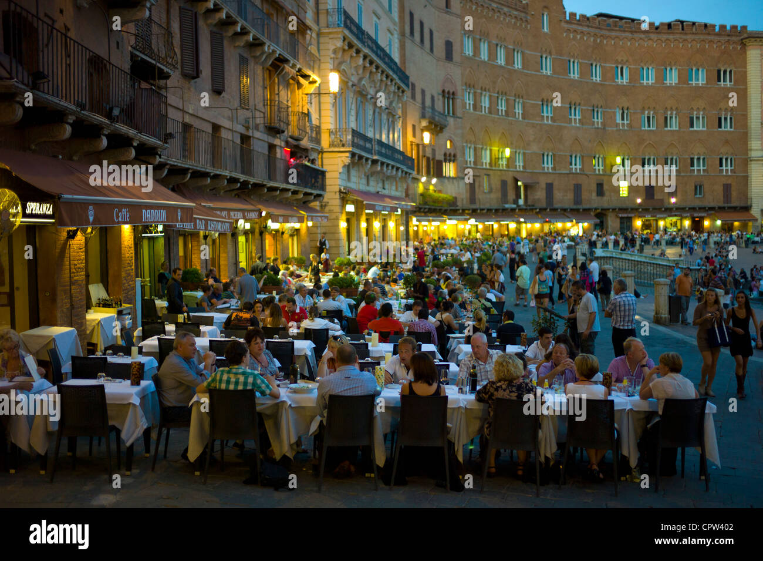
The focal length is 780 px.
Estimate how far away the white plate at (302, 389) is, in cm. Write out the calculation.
Edge pixels: (288, 388), (317, 388)
Real size: about 29.0 cm
Size in the image = 317 - 288 = 29 px
Depth = focal length * real size / size in the image = 780 * 29.0 / 29 = 780.0 cm
